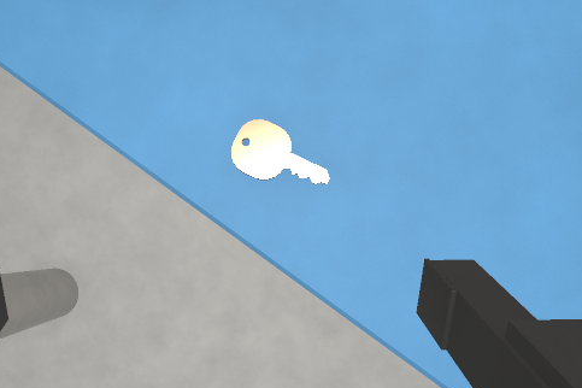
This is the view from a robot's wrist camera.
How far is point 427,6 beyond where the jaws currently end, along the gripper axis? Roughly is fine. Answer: 14 cm more.
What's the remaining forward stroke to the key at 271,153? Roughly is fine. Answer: Estimated 12 cm.
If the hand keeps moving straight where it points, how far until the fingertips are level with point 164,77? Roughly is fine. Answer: Roughly 14 cm ahead of the tips.
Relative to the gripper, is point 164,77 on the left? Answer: Yes
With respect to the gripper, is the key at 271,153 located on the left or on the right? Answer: From what I can see, right.
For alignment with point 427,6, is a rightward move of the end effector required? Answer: Yes
